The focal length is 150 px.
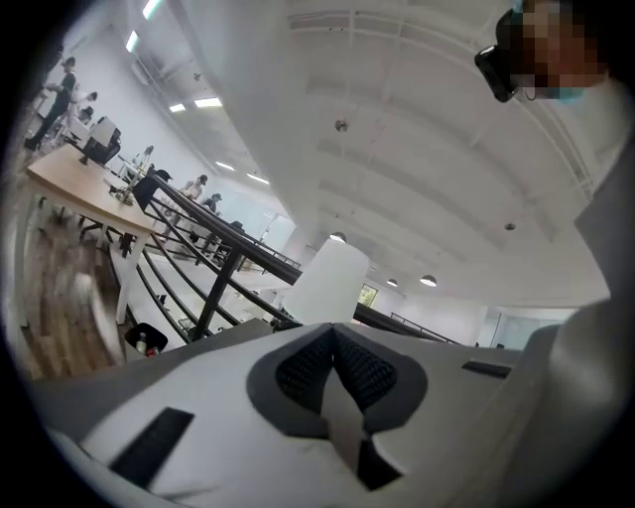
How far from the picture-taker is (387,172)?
2742 mm

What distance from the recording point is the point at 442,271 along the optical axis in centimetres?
451.7

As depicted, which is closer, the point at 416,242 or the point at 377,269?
the point at 416,242

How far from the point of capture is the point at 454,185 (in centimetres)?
207.4

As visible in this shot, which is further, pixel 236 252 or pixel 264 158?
pixel 264 158

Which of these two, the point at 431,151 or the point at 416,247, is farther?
the point at 416,247

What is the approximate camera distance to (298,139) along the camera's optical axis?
2.43 m

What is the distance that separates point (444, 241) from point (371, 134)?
10.746 feet

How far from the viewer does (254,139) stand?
178.4 centimetres

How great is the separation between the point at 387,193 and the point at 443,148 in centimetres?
166.9

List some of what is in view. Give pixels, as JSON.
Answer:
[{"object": "white shade", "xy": [328, 282]}]

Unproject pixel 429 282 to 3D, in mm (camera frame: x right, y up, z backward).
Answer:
(2846, -836, -3518)

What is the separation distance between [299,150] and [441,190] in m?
2.93

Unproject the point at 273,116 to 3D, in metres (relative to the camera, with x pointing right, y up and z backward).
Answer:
(-0.745, 2.001, -1.707)

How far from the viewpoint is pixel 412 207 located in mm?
3193

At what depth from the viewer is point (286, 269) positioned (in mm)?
671

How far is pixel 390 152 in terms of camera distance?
2299mm

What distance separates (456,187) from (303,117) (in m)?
3.04
